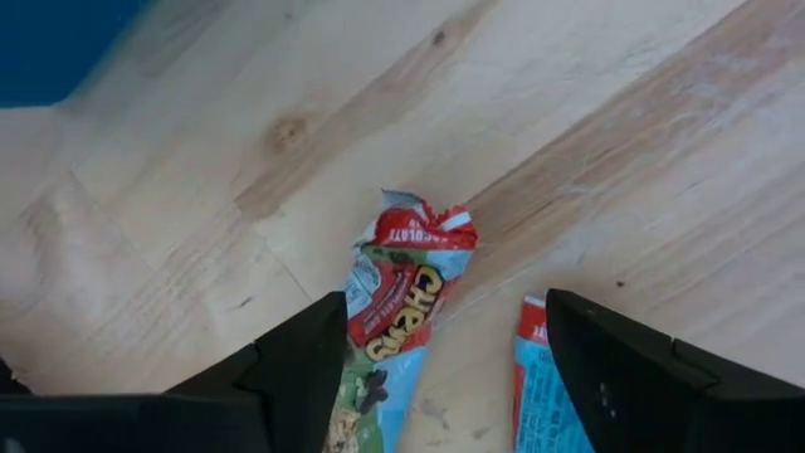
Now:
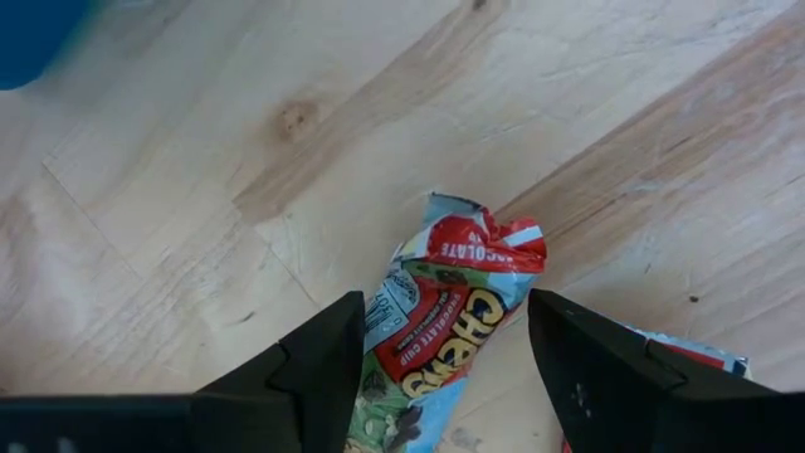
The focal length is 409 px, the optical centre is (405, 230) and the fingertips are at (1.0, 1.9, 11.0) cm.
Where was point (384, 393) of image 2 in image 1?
[352, 358]
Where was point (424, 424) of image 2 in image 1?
[390, 388]
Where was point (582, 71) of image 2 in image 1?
[524, 94]
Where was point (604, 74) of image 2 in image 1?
[541, 97]
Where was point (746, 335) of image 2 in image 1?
[663, 314]
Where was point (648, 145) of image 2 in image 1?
[578, 155]
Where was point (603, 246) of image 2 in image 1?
[544, 239]
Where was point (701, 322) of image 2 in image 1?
[628, 304]
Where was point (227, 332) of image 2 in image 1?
[226, 316]
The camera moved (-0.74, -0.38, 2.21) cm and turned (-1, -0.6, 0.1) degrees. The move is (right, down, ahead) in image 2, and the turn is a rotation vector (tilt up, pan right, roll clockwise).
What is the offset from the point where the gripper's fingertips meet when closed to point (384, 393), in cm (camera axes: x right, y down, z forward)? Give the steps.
Match in image 1: (352, 358)
Lens distortion: small
Corrected for the turn = (352, 358) rotated by (1, 0.6, -0.1) degrees = (357, 350)
Shift in y = 350 − 393 = -43 px
Pixels from centre = 350 − 230 = 120 px
Depth = (focal length × move down − pixels from centre × move ahead) / shift = (409 × (-0.38) − 120 × 2.21) / (-43) = (-155.42 − 265.2) / (-43) = -420.62 / (-43) = 9.8 cm
Right of the camera = (x − centre x) × depth / focal length = (384 − 405) × 9.8 / 409 = -0.5 cm
Down from the camera = (y − centre y) × depth / focal length = (393 − 230) × 9.8 / 409 = 3.9 cm
From the fingertips = (right, down, depth) − fingertips = (-0.5, 3.9, 9.8) − (1.0, 1.9, 11.0) = (-1.5, 2.0, -1.2) cm
Between the fingers? maybe
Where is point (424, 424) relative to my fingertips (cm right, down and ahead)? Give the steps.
Match in image 1: (390, 388)
Lens distortion: small
Corrected for the turn = (390, 388) rotated by (1, 0.6, -0.1) degrees = (395, 380)
Shift in y = 380 − 424 = -44 px
Pixels from centre = 380 − 230 = 150 px
Depth = (focal length × move down − pixels from centre × move ahead) / shift = (409 × (-0.38) − 150 × 2.21) / (-44) = (-155.42 − 331.5) / (-44) = -486.92 / (-44) = 11.1 cm
Right of the camera = (x − centre x) × depth / focal length = (424 − 405) × 11.1 / 409 = 0.5 cm
Down from the camera = (y − centre y) × depth / focal length = (424 − 230) × 11.1 / 409 = 5.3 cm
From the fingertips = (right, down, depth) − fingertips = (0.5, 5.3, 11.1) − (1.0, 1.9, 11.0) = (-0.5, 3.4, 0.1) cm
Between the fingers? no
